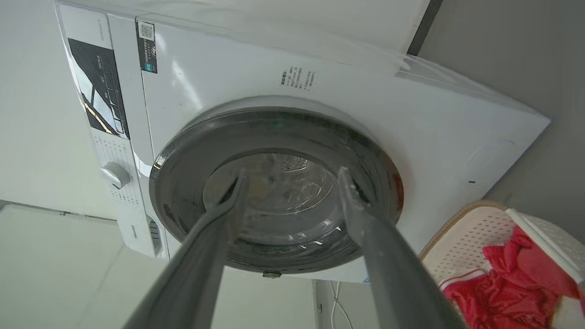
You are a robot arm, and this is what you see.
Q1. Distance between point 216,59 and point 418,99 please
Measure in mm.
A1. My estimate is 316mm.

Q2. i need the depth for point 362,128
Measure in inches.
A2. It's about 13.8in away.

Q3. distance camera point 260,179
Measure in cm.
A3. Roughly 52.2cm from the viewpoint.

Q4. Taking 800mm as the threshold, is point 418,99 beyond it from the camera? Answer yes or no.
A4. No

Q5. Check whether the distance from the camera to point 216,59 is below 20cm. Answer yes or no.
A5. No

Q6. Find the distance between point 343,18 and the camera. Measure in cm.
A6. Around 80.1cm.

